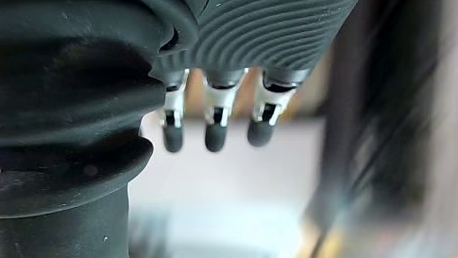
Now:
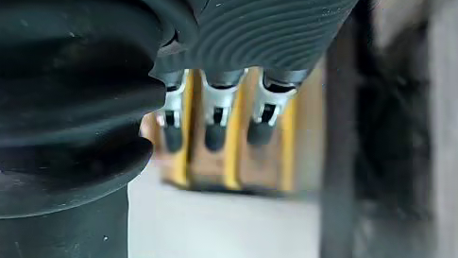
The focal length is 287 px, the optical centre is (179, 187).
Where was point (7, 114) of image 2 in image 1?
on the gripper
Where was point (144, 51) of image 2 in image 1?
on the gripper
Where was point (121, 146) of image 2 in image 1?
on the gripper
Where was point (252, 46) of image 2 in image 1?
on the gripper
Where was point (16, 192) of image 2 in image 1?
on the gripper
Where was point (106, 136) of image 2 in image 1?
on the gripper
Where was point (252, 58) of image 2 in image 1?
on the gripper
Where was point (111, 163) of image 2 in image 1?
on the gripper
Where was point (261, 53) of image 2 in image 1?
on the gripper
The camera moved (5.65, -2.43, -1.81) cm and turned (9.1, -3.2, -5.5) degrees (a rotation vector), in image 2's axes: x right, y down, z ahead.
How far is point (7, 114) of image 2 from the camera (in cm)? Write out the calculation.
In image 1: it moves with the camera, so can't triangulate
Depth by eye: about 4.5 cm
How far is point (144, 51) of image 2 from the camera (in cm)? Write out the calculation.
In image 1: it moves with the camera, so can't triangulate
Depth by eye: about 5.7 cm
